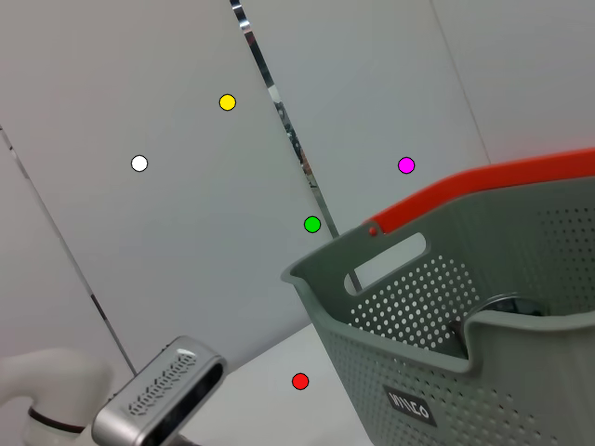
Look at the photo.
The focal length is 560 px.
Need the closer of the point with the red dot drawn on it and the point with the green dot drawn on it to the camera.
The point with the red dot drawn on it.

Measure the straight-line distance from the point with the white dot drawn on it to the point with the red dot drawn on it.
~41.4 cm.

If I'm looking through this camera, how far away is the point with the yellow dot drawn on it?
~92.5 cm.

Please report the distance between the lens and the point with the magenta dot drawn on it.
~75.5 cm.

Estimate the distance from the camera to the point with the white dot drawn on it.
~88.2 cm.

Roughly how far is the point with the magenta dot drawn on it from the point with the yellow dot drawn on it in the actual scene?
~33.6 cm.

